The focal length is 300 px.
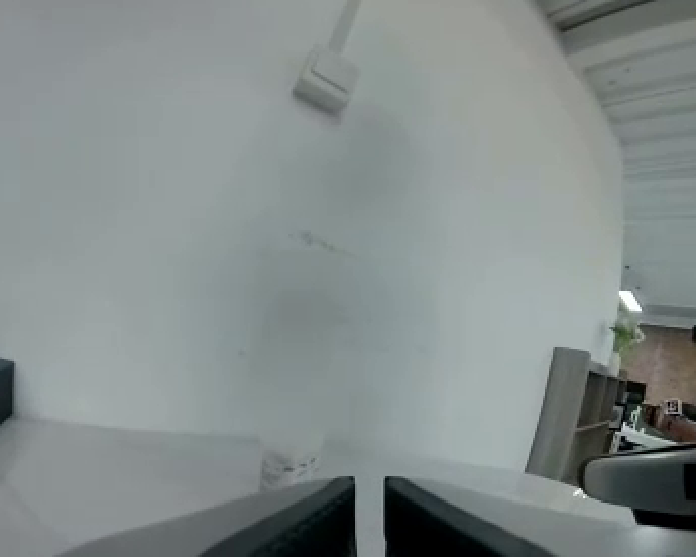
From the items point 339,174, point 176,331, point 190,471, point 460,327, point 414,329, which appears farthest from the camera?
point 460,327

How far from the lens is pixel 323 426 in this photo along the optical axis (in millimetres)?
480

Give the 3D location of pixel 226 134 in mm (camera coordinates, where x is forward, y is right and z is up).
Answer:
(425, -176, 213)

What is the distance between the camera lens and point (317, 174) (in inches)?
19.46

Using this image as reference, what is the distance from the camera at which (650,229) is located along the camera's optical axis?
2428mm

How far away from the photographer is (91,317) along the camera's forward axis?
1.082ft

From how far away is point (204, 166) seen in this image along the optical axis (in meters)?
0.410

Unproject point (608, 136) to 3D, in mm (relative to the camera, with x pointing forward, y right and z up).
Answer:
(1476, 1570, 956)

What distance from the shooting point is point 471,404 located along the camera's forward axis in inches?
26.80

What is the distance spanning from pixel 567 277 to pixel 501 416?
2.036 ft

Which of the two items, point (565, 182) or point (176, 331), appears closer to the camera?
point (176, 331)

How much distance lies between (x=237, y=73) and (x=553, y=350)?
1180 mm

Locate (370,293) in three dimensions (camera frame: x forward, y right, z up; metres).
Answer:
(0.536, 0.039, -0.026)

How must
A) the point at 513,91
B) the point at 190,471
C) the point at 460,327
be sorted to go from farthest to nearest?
the point at 513,91 → the point at 460,327 → the point at 190,471

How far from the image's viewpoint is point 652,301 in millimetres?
3570

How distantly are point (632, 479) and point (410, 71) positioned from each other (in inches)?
29.68

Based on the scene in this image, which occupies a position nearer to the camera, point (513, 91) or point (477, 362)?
point (477, 362)

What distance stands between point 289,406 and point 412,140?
55.4cm

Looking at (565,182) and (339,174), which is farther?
(565,182)

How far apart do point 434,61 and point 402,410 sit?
2.613 feet

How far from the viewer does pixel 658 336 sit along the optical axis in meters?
3.603

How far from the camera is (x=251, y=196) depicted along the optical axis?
1.448 feet

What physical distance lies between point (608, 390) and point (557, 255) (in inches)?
32.39
